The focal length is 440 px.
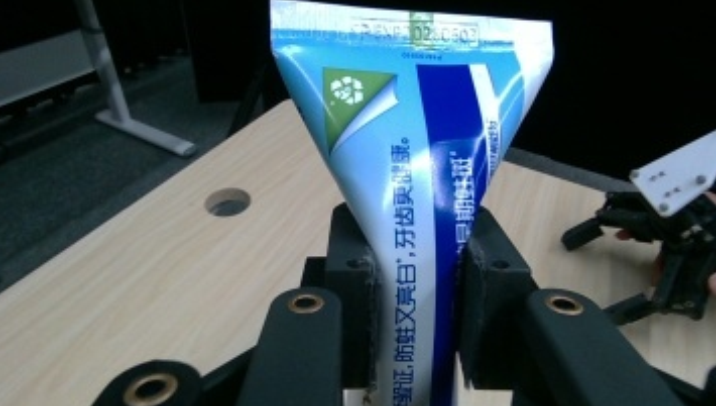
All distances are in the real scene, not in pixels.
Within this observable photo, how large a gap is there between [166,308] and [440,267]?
0.359m

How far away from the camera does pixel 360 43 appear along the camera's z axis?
0.088 meters

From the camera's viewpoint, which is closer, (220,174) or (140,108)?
(220,174)

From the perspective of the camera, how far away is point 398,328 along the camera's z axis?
85mm

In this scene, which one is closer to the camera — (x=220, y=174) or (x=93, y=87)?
(x=220, y=174)

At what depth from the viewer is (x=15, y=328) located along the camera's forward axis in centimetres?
36.0

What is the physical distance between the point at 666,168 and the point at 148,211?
49.9 centimetres

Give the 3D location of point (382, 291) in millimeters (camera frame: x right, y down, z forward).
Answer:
(5, 17, 84)

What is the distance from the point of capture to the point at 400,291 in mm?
84

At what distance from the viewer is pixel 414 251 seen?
0.083 m

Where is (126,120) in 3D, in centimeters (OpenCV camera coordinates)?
(-91.8, -32.8, 175.4)

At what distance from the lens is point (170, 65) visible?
2257 mm

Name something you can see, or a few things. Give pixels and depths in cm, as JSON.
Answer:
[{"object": "toothpaste tube", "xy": [416, 152], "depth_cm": 8.3}]

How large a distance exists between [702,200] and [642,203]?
62 mm

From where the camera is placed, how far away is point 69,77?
1.612 metres

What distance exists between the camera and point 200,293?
396 mm

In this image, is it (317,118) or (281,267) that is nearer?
(317,118)
